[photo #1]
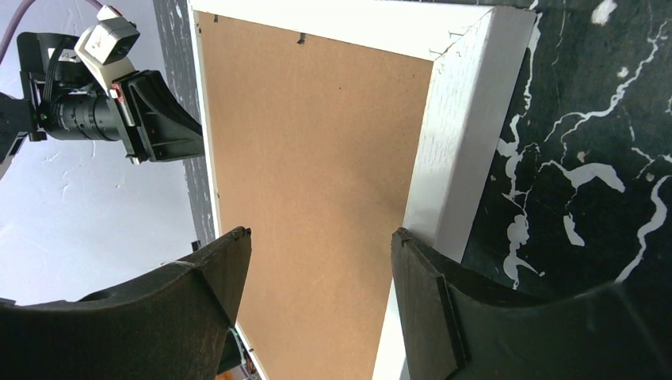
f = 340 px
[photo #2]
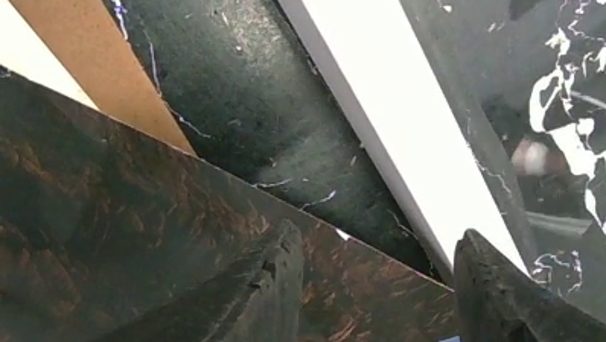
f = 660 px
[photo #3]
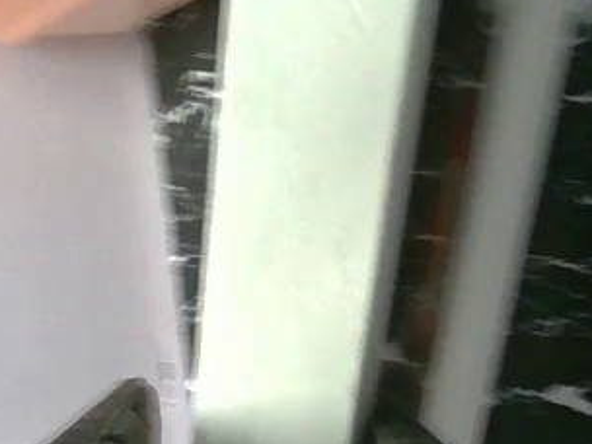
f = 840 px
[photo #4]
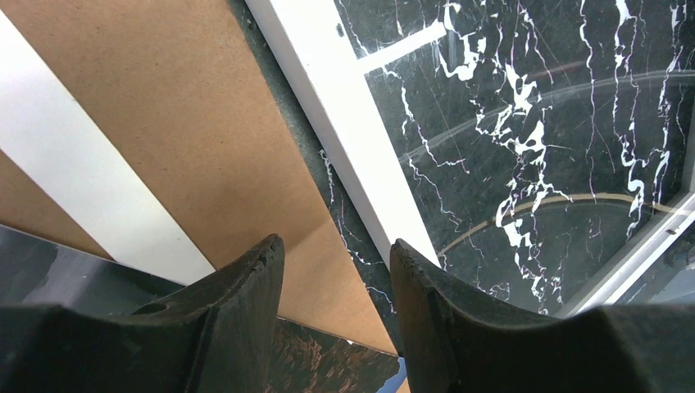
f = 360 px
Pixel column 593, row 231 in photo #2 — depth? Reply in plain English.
I'd estimate 250 millimetres.
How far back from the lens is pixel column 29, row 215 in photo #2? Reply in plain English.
I'd estimate 168 millimetres.
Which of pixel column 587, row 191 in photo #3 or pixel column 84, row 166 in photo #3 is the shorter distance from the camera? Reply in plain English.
Pixel column 587, row 191 in photo #3, I think.
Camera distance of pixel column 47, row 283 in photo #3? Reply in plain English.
Its depth is about 660 millimetres.
